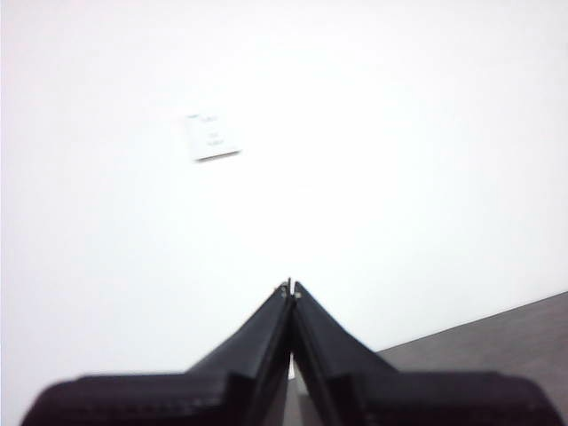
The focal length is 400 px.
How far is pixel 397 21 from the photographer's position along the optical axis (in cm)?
80.6

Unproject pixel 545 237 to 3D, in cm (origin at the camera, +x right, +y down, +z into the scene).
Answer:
(55.7, 5.2, 88.6)

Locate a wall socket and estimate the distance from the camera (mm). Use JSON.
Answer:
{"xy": [213, 136], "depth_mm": 758}

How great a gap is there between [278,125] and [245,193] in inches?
5.71

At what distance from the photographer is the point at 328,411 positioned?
73 mm

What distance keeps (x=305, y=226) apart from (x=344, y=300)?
16.8cm

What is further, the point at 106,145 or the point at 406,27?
the point at 406,27

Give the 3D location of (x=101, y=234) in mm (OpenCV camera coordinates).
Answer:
(-343, 38, 734)

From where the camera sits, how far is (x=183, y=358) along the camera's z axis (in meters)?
0.749

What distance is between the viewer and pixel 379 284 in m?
0.814

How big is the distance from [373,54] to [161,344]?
0.687m

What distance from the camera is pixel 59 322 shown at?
723 millimetres

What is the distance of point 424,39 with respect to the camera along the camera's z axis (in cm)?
81.5

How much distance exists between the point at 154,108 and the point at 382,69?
1.465ft

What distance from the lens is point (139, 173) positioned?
74.2 centimetres

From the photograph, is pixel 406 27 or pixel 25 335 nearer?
pixel 25 335

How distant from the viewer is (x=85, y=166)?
723 mm
